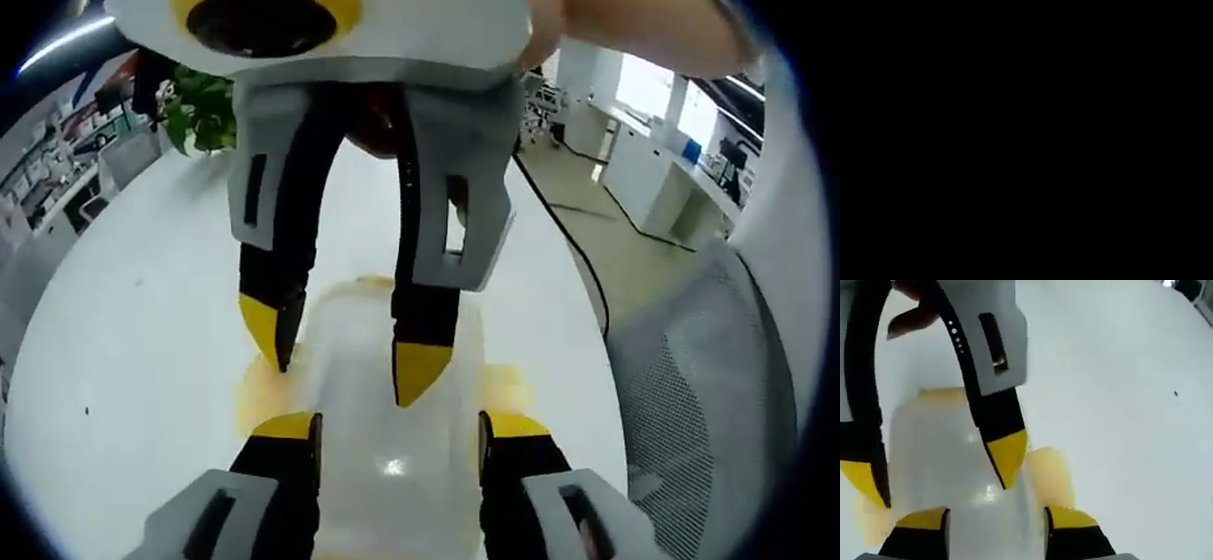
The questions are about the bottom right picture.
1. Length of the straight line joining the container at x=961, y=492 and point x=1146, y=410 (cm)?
28.2
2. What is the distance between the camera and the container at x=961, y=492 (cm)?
20.1
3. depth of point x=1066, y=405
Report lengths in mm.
267
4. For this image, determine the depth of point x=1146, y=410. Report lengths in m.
0.294
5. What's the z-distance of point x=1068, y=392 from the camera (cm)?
27.6
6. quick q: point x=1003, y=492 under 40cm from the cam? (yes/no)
yes
